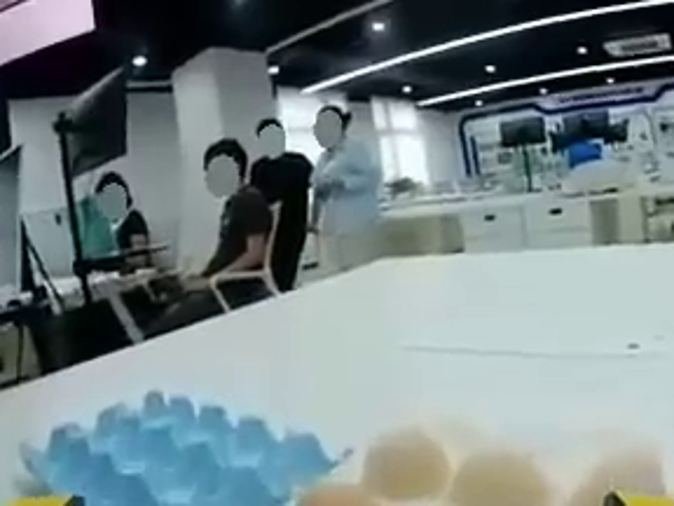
**depth of point (647, 31)
No need to be exact.**
About 4.6 metres from the camera.

**Quick one: depth of point (249, 118)? No need to be exact.**
The depth is 4.7 metres.

**Kindly provide the distance between point (462, 258) and point (249, 118). No need to be exact.**
It comes to 4.0 metres.

**How far is point (345, 301) from point (647, 31)? No need to be exact.**
Straight line: 5.9 metres.

**Is point (197, 104) nearer to the point the photo was taken from than point (108, 80)?**
No.

**Tell me the distance from the viewpoint to point (345, 301). No need to be exact.**
The depth is 0.8 metres.

